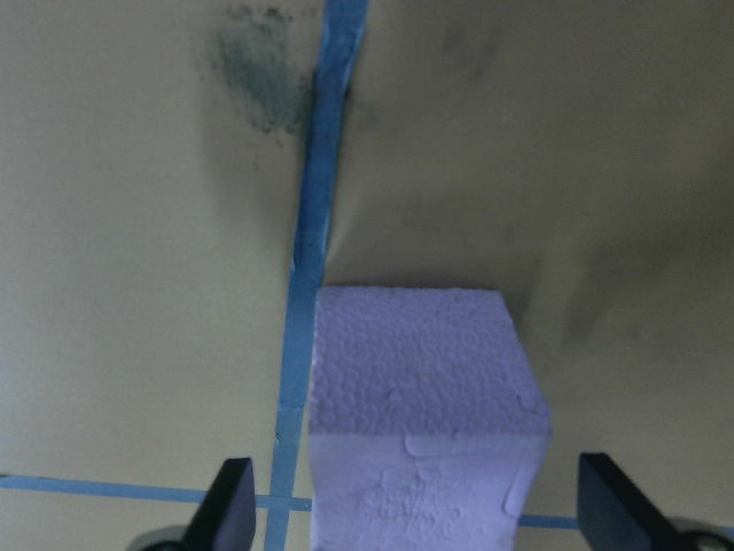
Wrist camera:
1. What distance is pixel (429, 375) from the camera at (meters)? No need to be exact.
0.13
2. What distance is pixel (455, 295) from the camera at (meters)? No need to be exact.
0.16
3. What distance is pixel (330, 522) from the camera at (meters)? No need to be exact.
0.14
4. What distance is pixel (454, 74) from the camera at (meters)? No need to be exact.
0.13
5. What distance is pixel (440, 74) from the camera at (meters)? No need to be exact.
0.13
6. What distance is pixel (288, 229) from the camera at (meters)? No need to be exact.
0.16
